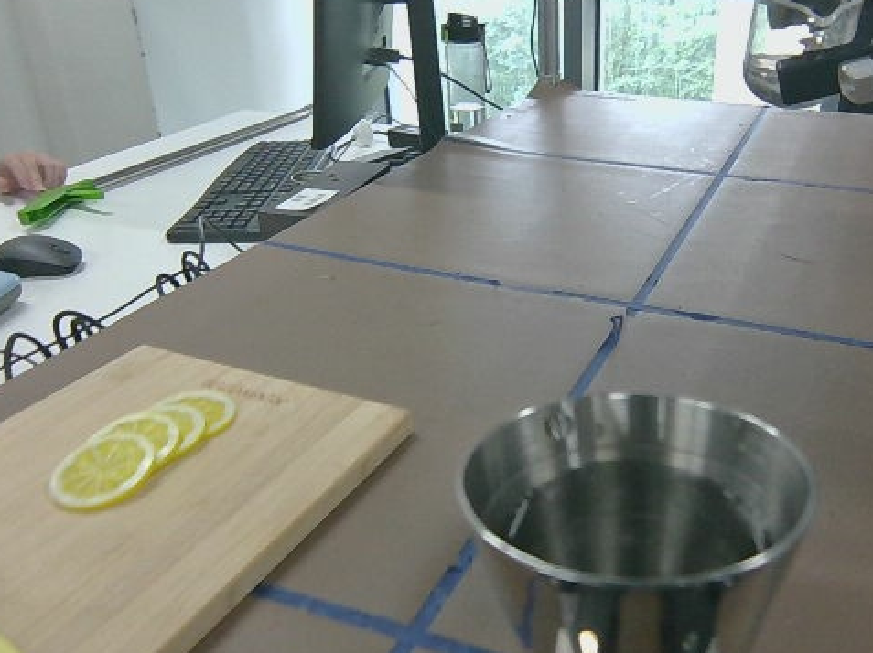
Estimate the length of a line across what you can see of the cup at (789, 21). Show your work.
True span ≈ 4.5 cm
Edges: (752, 16), (855, 30)
Apparent span = √((855 − 752)² + (30 − 16)²) = 104 px
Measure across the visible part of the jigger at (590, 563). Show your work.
True span ≈ 6.6 cm
Edges: (482, 563), (787, 563)
Apparent span = 787 − 482 = 305 px
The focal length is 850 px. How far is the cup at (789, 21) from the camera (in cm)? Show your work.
Distance from the camera = focal length × true span ÷ apparent span = 850 × 4.5 ÷ 104 = 36.8 cm
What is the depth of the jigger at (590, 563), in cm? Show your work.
Distance from the camera = focal length × true span ÷ apparent span = 850 × 6.6 ÷ 305 = 18.4 cm
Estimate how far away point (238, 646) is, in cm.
41.2
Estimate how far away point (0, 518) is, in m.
0.466
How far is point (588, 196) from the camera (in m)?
1.009
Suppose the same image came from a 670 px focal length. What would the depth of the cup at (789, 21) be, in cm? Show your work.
Distance from the camera = focal length × true span ÷ apparent span = 670 × 4.5 ÷ 104 = 29.0 cm
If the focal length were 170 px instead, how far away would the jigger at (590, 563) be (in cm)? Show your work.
Distance from the camera = focal length × true span ÷ apparent span = 170 × 6.6 ÷ 305 = 3.7 cm
